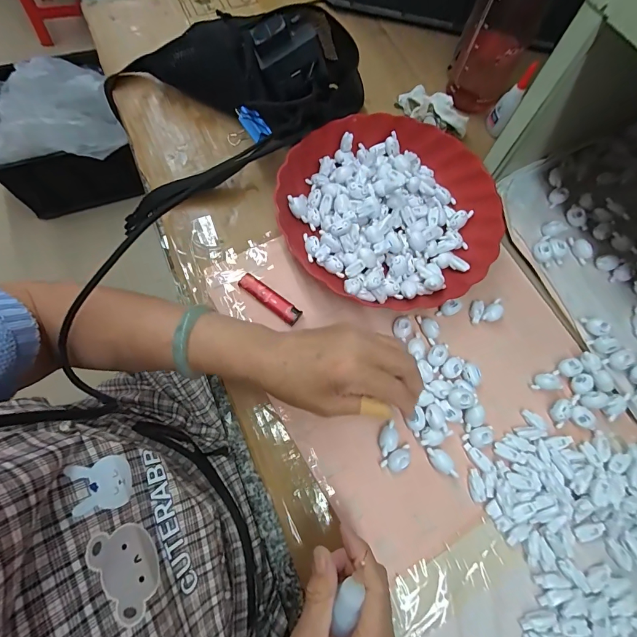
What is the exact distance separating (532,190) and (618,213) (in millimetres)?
104

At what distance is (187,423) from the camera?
1.312 feet

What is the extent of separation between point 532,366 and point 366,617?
11.54 inches

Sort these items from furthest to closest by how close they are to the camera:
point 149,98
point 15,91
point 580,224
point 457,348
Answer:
point 15,91 > point 149,98 > point 580,224 > point 457,348

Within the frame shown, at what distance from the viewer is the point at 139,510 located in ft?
0.77

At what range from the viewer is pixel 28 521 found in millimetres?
171

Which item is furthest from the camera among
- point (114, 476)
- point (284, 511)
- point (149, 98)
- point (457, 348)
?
point (149, 98)

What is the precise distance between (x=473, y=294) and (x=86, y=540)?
15.97 inches

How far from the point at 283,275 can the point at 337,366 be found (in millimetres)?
176

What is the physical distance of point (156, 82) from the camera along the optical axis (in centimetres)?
49.2

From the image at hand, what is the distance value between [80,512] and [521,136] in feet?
1.57

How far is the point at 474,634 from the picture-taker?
0.980 feet

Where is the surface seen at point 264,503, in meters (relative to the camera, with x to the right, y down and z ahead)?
(-0.050, 0.172, 0.330)

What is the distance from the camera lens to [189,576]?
0.801 ft

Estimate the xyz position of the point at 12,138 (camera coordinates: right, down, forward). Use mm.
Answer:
(-814, -480, 945)

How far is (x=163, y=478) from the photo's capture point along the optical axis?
251 millimetres

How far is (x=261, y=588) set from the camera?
14.70 inches

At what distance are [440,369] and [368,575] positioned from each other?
200mm

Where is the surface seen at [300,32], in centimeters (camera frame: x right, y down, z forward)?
(-2.0, -32.6, 40.5)

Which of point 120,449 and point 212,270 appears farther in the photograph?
point 212,270

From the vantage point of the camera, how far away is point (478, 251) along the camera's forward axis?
406 mm

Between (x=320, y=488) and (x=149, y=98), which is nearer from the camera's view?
(x=320, y=488)

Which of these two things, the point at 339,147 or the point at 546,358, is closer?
the point at 546,358
